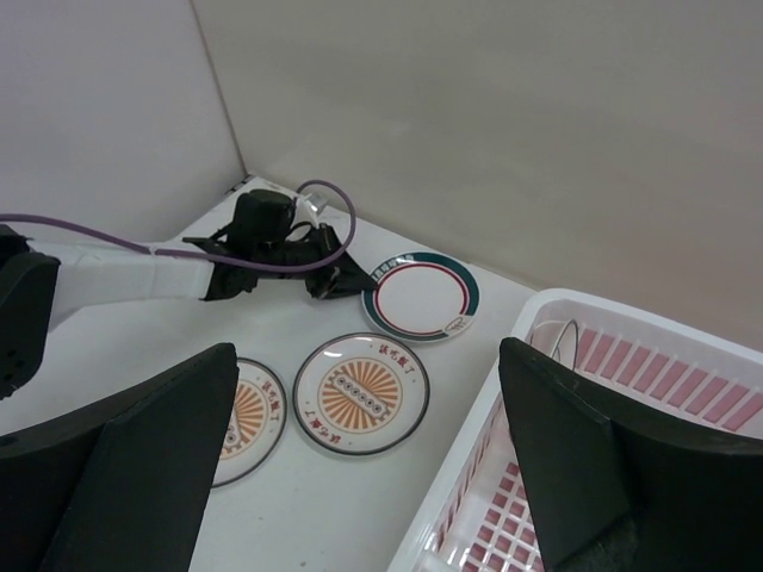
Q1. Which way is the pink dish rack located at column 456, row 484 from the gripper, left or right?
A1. Right.

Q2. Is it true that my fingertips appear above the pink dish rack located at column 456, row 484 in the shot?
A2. Yes.

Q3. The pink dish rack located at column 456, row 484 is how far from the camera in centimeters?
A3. Approx. 41.1 cm.

